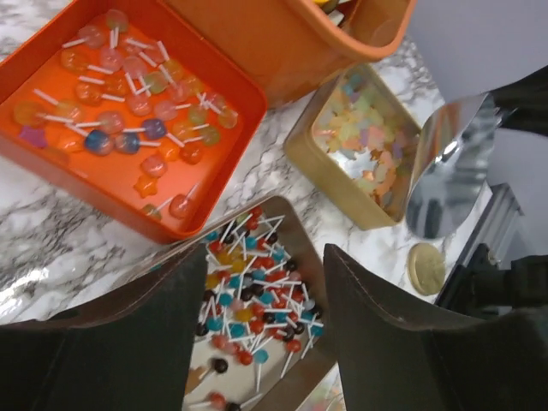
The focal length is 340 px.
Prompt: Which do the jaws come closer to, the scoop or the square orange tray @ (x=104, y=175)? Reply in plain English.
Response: Looking at the scoop and the square orange tray, the one closer to the robot's fingers is the scoop.

